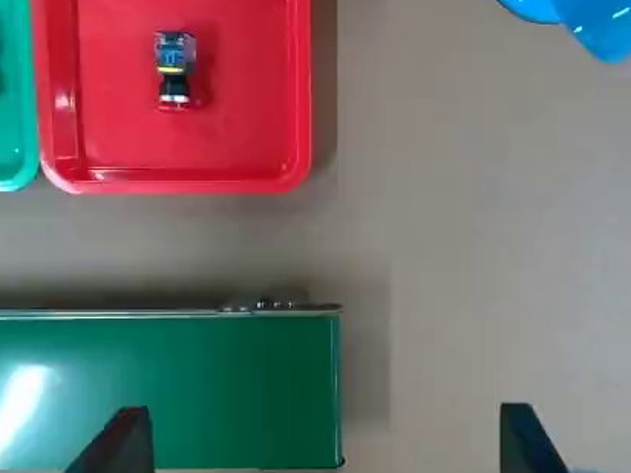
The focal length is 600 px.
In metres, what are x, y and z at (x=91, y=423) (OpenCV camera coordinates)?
(-0.212, 0.177, 0.591)

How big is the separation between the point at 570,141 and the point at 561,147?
11mm

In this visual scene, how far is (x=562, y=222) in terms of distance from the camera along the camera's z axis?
23.15 inches

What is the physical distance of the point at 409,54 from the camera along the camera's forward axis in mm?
572

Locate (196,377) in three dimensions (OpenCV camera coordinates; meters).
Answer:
(-0.110, 0.131, 0.573)

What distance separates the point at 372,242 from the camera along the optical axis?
60.7cm

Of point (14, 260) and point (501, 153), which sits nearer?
point (501, 153)

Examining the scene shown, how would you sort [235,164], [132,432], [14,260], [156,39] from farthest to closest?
1. [14,260]
2. [235,164]
3. [156,39]
4. [132,432]

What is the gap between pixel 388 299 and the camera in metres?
0.616

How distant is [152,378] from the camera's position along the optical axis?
1.894 ft

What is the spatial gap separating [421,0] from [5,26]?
0.413 m

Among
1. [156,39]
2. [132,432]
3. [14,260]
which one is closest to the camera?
[132,432]

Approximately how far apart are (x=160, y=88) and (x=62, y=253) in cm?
20.5

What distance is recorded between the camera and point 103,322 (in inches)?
22.49

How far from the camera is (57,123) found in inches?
23.27

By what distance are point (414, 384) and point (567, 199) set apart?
0.250 m

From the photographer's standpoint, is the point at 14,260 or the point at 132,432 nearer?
the point at 132,432

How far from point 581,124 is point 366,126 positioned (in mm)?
216

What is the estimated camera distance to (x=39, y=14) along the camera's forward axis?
565mm

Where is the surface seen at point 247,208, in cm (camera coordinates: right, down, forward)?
(-6.8, -2.9, 61.1)

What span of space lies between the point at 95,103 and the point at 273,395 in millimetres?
337

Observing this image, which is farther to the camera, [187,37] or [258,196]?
[258,196]

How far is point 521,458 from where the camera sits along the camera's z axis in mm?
116
